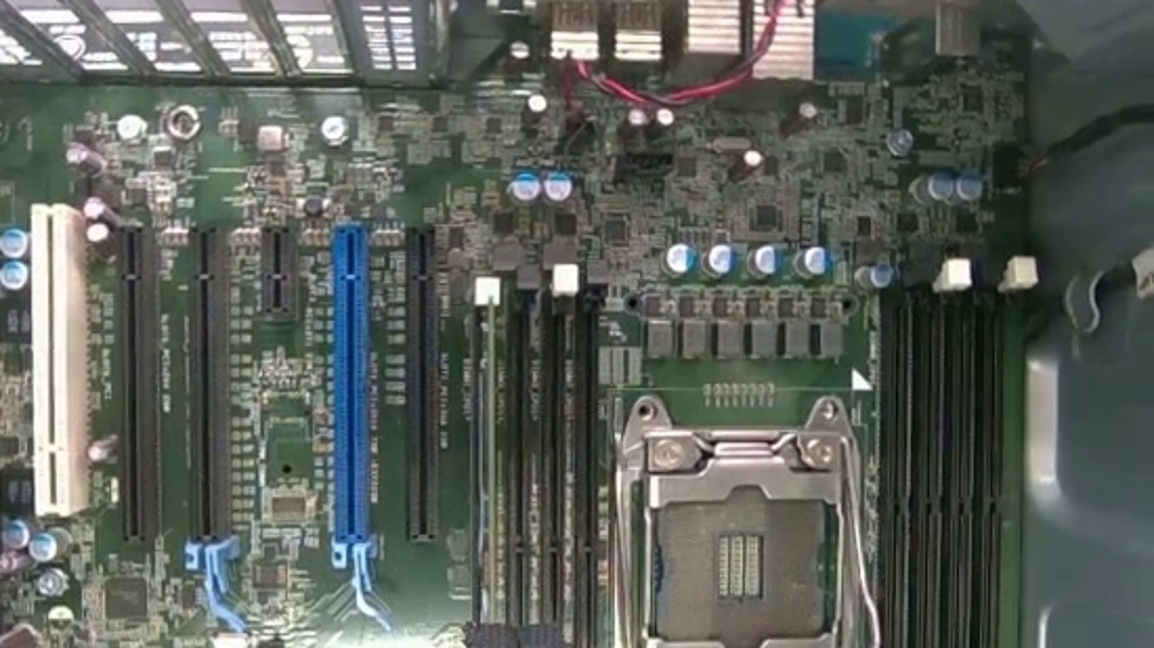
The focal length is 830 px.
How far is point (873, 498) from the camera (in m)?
0.25
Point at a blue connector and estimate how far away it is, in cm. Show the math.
Position in the image: (353, 542)
Edges: (353, 225), (353, 565)
Size in the image = 565 - 225 = 340 px
Physical size ≈ 9.7 cm
Distance from the camera = focal length × physical size / size in the image = 830 × 9.7 / 340 = 23.7 cm
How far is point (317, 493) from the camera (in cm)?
24.4
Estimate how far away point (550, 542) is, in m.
0.25
